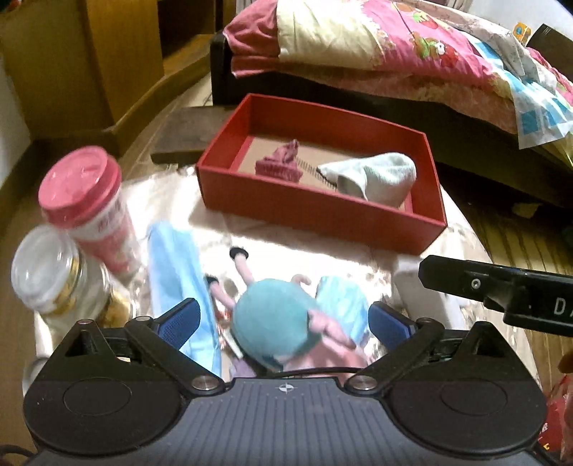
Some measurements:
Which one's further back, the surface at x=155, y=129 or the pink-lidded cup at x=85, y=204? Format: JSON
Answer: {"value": "surface at x=155, y=129"}
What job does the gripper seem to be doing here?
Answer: Apparently tidying soft items into a box
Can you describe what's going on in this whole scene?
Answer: A black two-fingered gripper is held over a cluttered light-coloured surface with a soft doll, folded cloths and jars on it. Behind them sits an open red box with a couple of crumpled cloths inside. Colourful patterned fabric and brown furniture are visible in the background.
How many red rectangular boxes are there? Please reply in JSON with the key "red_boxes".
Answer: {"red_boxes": 1}
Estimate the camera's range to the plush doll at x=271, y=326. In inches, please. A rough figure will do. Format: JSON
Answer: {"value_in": 7}
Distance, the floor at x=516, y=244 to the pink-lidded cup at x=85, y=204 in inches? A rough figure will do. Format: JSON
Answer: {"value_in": 45}
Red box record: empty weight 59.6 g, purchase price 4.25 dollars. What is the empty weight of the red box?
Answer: 59.6 g
